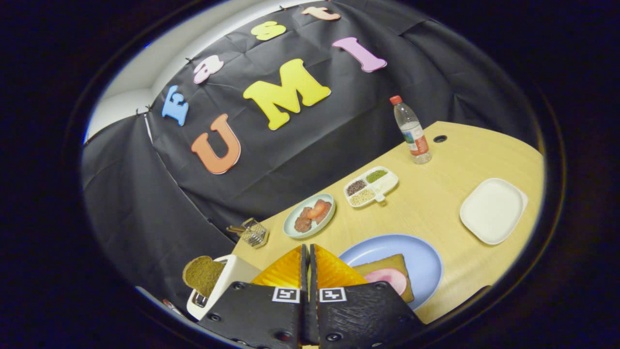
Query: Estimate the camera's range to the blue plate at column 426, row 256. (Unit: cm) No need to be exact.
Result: 17 cm
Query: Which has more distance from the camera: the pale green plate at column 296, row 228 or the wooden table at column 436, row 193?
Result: The pale green plate
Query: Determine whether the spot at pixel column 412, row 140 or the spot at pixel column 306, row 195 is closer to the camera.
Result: The spot at pixel column 412, row 140
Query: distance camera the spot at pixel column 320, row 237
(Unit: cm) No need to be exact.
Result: 40 cm
